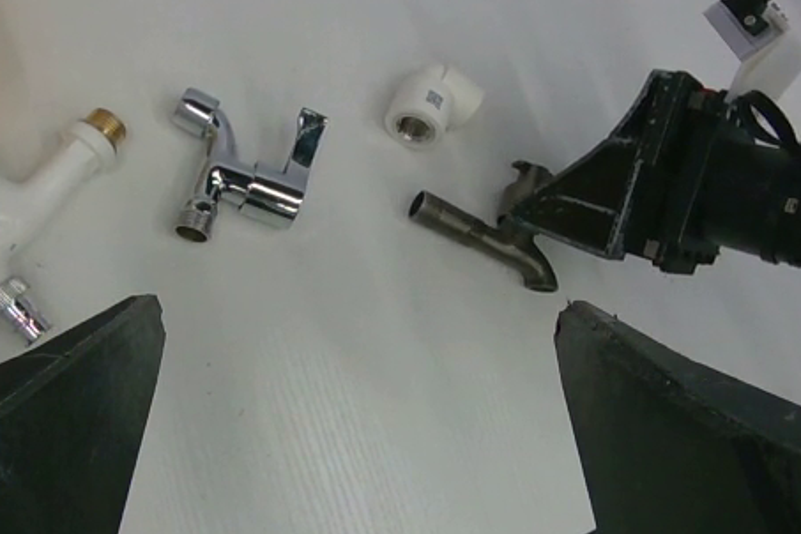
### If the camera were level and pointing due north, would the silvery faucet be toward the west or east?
west

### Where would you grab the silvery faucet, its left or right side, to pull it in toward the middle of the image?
right

